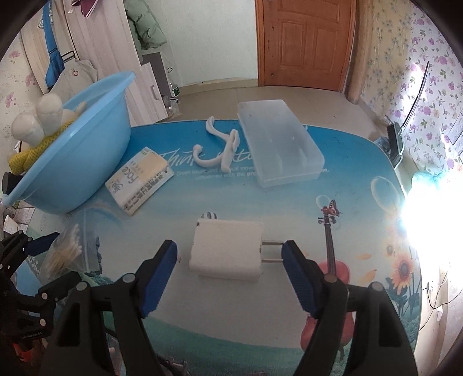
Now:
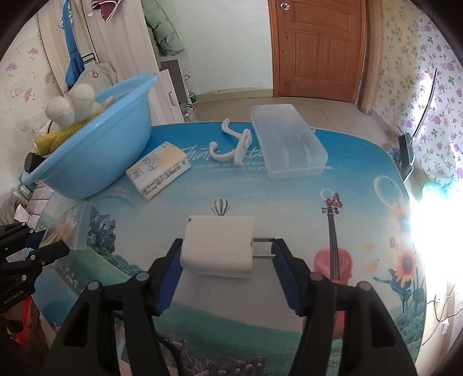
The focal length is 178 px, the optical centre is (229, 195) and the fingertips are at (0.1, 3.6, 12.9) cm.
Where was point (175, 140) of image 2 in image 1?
[156, 143]
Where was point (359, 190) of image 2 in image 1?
[356, 195]
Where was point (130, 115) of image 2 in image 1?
[106, 119]
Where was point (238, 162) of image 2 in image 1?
[225, 168]
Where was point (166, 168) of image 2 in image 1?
[147, 179]
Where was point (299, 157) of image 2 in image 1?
[293, 162]
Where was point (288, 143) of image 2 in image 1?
[280, 147]
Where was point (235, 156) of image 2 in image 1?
[222, 161]
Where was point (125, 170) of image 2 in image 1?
[104, 182]
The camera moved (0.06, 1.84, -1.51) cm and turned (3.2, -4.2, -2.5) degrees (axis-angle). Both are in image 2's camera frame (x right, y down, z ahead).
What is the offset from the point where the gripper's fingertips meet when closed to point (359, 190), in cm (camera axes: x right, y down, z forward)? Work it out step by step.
In image 1: (356, 195)
Lens distortion: too large to triangulate
Estimated depth ≈ 15.0 cm
Right of the camera ≈ 13.6 cm
Down from the camera ≈ -0.5 cm
Offset = (right, down, depth) - fingertips = (13.6, -0.5, 15.0) - (0.1, 3.6, 12.9) = (13.5, -4.1, 2.1) cm
Is that point where the fingertips would close? no
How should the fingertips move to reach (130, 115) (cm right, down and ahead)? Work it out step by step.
In image 1: (106, 119)
Lens distortion: too large to triangulate
Estimated depth ≈ 16.0 cm
Right of the camera ≈ -10.9 cm
Down from the camera ≈ -8.8 cm
Offset = (right, down, depth) - fingertips = (-10.9, -8.8, 16.0) - (0.1, 3.6, 12.9) = (-11.0, -12.4, 3.1) cm
Is that point where the fingertips would close? no
